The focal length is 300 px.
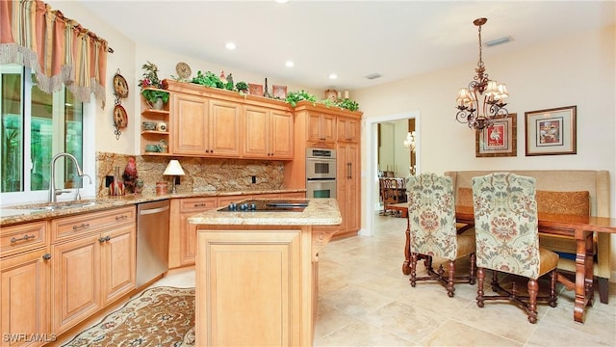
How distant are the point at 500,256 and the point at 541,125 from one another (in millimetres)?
2060

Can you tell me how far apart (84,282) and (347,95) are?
4620mm

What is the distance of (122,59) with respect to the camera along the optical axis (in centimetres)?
337

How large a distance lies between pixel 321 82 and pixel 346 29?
6.36 feet

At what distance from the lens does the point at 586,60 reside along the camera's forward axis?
130 inches

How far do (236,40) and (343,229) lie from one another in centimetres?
328

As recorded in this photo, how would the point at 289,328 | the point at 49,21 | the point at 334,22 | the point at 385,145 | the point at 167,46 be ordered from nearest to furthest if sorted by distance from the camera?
the point at 289,328 → the point at 49,21 → the point at 334,22 → the point at 167,46 → the point at 385,145

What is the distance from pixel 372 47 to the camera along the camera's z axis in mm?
3693

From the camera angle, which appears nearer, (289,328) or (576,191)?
(289,328)

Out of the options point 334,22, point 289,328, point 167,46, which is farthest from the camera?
point 167,46

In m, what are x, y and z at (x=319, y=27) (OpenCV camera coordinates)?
(0.12, -1.54, 3.18)

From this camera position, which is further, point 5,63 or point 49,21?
point 49,21

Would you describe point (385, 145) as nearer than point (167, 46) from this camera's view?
No

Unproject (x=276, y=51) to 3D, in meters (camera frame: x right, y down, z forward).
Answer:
(-0.40, -1.54, 3.81)

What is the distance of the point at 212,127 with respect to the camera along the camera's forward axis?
3879 millimetres

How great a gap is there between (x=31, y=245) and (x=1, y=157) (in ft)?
3.17

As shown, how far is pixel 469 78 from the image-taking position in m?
4.19

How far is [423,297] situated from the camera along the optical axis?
2.78 m

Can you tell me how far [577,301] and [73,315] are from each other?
3.70 m

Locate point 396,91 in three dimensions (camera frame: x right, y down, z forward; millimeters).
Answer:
(1473, -1376, 5027)

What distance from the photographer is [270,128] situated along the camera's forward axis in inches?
176

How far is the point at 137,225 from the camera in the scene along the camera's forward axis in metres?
2.74

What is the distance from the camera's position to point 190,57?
3.98 meters
